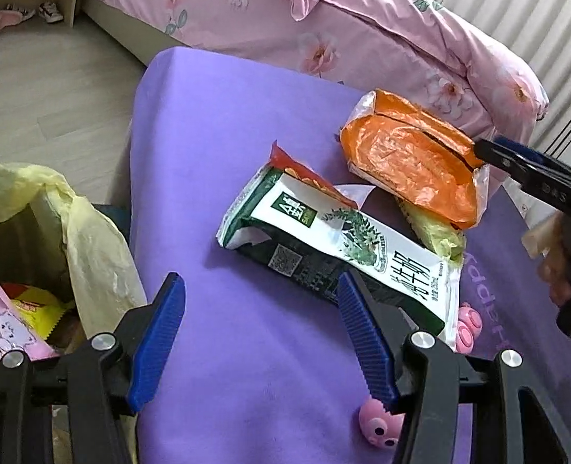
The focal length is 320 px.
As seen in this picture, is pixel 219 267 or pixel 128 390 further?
pixel 219 267

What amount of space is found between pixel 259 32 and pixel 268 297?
30.73 inches

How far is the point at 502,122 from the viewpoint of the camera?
1.708ft

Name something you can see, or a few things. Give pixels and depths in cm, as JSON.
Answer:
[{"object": "green-and-white milk pack", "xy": [342, 244], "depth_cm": 18.4}, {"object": "crumpled orange wrapper", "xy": [411, 165], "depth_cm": 26.8}, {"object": "purple mat", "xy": [221, 139], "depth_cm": 25.4}]

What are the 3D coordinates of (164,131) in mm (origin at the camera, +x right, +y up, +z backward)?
(-96, 79, -236)

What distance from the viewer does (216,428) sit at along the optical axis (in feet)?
0.428

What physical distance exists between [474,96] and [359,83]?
0.852ft

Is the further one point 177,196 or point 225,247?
point 177,196

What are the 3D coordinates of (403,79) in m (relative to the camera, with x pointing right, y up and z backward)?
(0.255, 0.313, -0.595)

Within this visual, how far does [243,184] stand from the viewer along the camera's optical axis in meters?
0.232

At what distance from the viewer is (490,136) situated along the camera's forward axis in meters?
0.565

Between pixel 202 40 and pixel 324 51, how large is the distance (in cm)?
42.9

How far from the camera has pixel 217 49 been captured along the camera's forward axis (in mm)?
836

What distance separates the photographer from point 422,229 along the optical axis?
0.842 feet

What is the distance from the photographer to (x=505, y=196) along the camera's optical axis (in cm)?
45.7

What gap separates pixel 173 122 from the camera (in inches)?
9.65

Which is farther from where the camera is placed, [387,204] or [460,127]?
[460,127]

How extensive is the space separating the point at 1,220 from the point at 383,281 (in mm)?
233
